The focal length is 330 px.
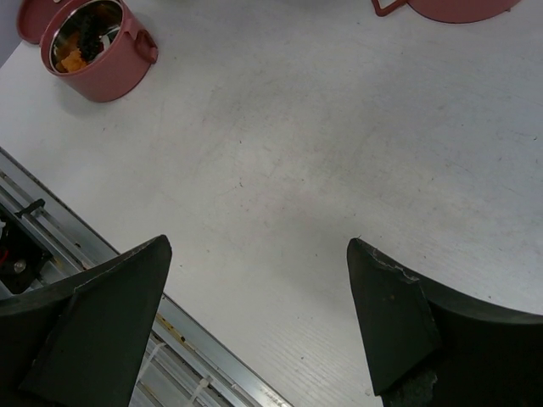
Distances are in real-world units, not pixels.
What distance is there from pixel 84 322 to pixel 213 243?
307 mm

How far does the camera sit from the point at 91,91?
479mm

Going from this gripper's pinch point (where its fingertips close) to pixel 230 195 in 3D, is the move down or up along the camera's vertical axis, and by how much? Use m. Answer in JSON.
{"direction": "up", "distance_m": 0.032}

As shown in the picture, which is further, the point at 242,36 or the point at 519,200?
the point at 242,36

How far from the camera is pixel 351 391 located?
0.306 m

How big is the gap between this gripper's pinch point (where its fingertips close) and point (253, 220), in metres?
0.233

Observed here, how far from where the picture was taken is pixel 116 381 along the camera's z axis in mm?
100

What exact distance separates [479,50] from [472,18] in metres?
0.040

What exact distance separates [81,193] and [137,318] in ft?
1.387

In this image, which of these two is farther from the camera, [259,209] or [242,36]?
[242,36]

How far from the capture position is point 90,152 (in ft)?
1.592

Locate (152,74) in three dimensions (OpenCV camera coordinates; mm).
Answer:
(-178, -201, 493)

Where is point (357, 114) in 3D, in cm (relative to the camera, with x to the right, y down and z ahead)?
(9.9, -10.9, 38.3)

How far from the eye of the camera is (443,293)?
0.085 m

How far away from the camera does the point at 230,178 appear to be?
1.333 feet

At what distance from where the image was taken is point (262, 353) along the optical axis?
33.8cm

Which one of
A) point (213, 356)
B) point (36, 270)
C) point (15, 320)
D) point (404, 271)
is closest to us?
point (15, 320)

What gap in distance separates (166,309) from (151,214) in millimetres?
121

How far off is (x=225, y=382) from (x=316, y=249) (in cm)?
16.9

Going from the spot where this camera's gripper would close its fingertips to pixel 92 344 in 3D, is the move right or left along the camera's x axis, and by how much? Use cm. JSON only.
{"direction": "left", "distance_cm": 4.1}

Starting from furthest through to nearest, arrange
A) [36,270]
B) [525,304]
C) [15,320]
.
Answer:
[36,270]
[525,304]
[15,320]

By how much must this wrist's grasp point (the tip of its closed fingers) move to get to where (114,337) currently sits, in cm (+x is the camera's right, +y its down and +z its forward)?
(-4.0, 2.2, -5.1)

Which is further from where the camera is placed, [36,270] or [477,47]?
[36,270]

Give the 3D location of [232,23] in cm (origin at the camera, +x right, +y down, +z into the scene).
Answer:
(-5.6, -26.7, 47.6)

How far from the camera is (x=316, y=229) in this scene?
35.9cm

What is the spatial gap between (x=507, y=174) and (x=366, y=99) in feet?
0.540

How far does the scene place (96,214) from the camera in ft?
1.476
